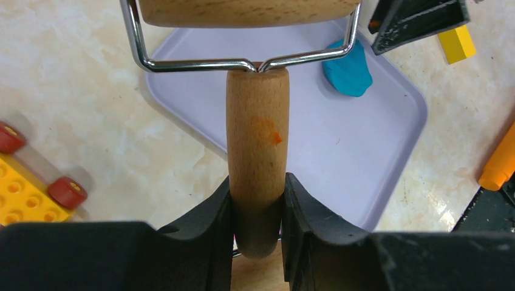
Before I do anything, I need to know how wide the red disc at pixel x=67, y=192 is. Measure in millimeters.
26
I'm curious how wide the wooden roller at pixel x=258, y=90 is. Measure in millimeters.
23
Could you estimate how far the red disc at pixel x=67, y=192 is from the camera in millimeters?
204
